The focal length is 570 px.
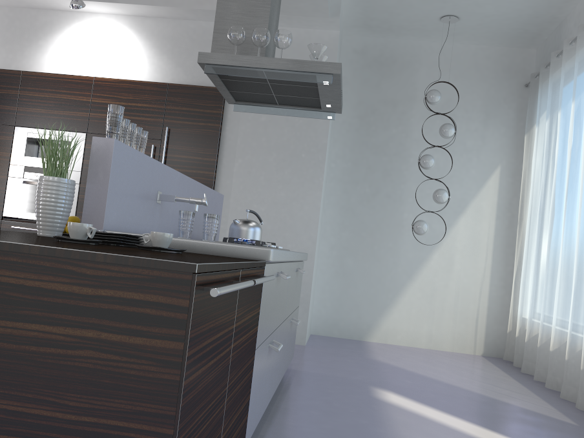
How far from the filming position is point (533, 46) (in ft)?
21.1

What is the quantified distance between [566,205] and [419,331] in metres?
2.29

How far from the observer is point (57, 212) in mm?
2337

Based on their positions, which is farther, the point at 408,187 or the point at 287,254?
the point at 408,187

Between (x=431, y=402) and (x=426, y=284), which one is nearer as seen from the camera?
(x=431, y=402)

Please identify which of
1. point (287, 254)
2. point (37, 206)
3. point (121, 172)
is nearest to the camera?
point (37, 206)

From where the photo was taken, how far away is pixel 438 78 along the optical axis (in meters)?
6.59

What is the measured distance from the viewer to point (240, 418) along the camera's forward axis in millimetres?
2121

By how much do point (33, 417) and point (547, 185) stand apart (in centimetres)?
516

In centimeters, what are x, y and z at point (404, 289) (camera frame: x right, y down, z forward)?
(127, 79, 647)

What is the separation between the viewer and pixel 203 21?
19.7 ft

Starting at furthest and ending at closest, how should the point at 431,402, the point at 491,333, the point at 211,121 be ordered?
1. the point at 491,333
2. the point at 211,121
3. the point at 431,402

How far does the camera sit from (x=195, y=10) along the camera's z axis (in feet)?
18.8

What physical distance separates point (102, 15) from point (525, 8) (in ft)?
14.2

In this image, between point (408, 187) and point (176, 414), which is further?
point (408, 187)

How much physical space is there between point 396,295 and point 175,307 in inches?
214

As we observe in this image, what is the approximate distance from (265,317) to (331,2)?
4013 millimetres

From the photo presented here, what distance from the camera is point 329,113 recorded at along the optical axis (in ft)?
14.8

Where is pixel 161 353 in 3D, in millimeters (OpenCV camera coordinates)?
(-287, 295, 1262)

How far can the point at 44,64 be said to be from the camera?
6136 mm

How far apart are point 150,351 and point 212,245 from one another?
1124 millimetres

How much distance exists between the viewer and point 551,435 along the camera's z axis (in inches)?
133

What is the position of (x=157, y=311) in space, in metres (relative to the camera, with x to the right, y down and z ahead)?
(-0.30, 0.21, 1.27)
